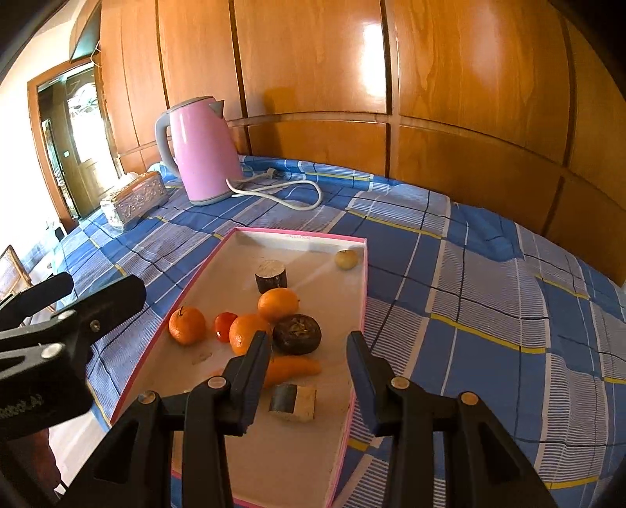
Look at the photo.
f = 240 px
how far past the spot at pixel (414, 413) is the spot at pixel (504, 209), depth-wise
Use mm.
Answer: 299
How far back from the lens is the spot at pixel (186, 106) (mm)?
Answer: 346
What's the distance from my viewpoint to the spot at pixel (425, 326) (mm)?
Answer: 224
